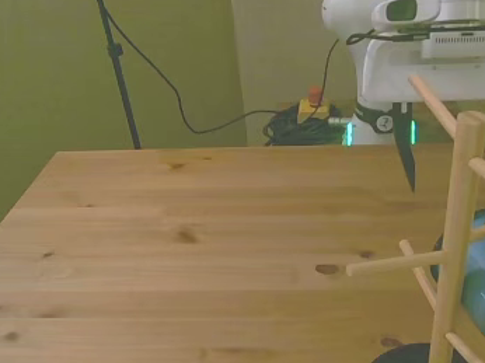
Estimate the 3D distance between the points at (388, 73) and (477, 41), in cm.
9.6
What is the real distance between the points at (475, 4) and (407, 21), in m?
0.07
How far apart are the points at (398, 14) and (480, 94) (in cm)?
12.2
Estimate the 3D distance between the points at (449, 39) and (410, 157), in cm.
13.0
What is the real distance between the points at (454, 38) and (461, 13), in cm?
2.7
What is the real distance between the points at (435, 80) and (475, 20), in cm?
7.2
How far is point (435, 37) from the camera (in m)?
0.58
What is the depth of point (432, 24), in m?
0.56
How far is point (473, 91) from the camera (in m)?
0.58
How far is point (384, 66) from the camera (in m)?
0.59
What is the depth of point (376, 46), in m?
0.58
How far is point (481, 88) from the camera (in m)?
0.58
